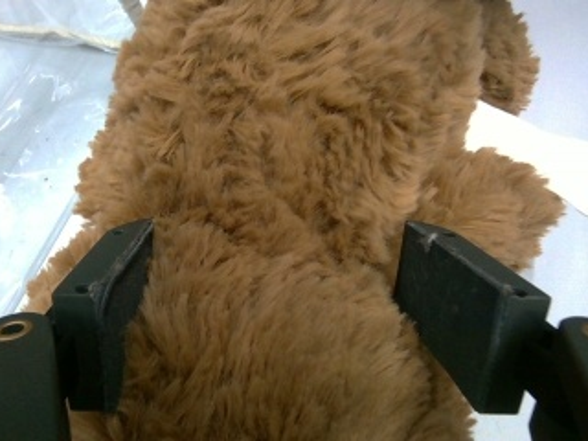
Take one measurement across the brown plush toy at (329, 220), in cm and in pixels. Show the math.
Real size ~ 13.9 cm
Endpoints: (89, 220), (555, 220)
Size in the image = 555 - 89 = 466 px
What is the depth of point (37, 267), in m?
0.23
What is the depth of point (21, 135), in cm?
27.4
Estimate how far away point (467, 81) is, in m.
0.13
